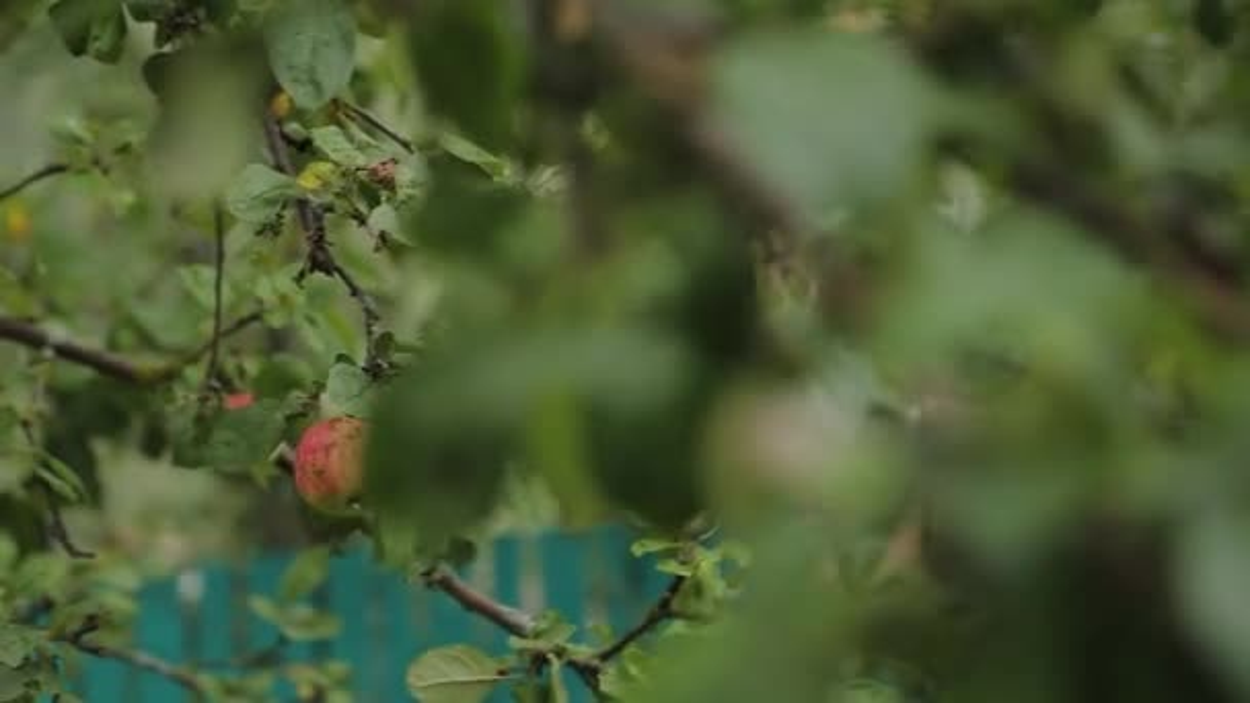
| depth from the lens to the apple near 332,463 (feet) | 7.6 |
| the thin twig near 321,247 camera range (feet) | 7.7 |
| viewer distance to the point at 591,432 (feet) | 4.3 |
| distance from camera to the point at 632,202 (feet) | 4.3 |
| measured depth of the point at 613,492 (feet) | 4.3 |
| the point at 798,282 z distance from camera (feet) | 4.3 |
